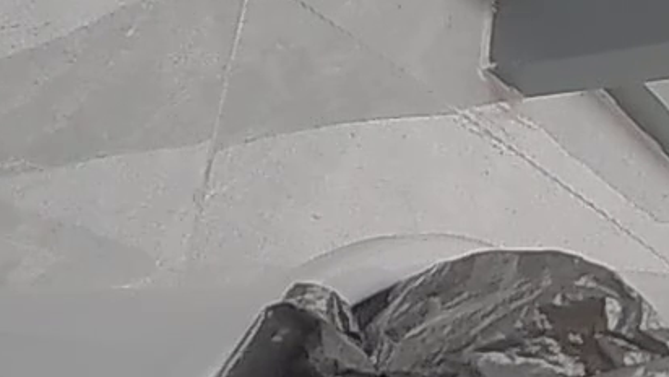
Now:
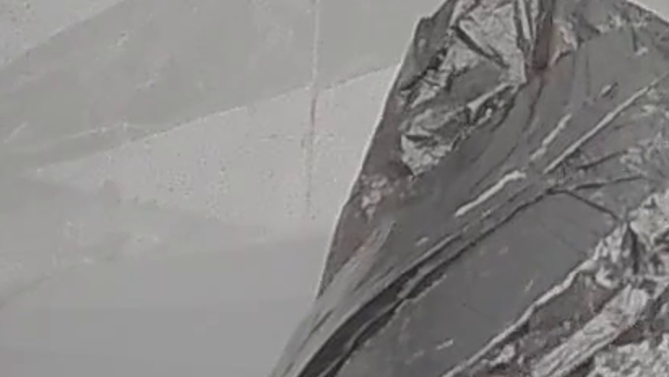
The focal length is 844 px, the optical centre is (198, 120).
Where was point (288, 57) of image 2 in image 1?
[191, 118]
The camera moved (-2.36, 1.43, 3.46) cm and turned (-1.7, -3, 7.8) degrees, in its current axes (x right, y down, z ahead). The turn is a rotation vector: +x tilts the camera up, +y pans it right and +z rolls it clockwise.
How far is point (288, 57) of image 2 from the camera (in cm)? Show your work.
Match in image 1: (191, 118)
Lens distortion: small
Corrected for the turn = (191, 118) rotated by (1.7, 3, -7.8) degrees = (233, 91)
Disparity in x = 233 - 288 = -55 px
Pixels from centre = 233 - 198 = 35 px
Depth = (focal length * move right - pixels from centre * move ahead) / disparity = (844 * (-2.36) - 35 * 3.46) / (-55) = (-1991.84 - 121.1) / (-55) = -2112.94 / (-55) = 38.4 cm
